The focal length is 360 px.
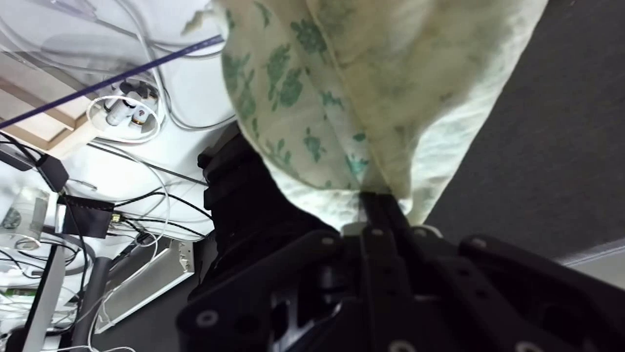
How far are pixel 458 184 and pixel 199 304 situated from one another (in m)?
0.54

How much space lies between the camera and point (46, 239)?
1085 mm

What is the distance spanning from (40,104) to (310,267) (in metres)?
0.78

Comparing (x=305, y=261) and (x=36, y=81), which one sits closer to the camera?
(x=305, y=261)

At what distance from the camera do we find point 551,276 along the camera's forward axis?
103mm

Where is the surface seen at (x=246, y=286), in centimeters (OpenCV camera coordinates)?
(-1.8, 2.9, 9.7)

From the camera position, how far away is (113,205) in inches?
39.75

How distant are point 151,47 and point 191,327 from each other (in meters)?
0.64

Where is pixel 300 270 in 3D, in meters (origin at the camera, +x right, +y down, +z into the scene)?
(-0.004, 0.027, 0.105)

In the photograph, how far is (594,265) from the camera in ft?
1.45

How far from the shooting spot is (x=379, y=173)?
168 millimetres

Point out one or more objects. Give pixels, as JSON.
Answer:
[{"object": "cloth", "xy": [312, 107]}]

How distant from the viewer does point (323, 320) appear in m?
0.12

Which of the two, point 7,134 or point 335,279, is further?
point 7,134

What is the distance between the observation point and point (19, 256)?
46.64 inches

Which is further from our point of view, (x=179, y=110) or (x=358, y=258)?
(x=179, y=110)

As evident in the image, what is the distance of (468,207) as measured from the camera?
1.800 ft

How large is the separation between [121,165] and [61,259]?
478mm
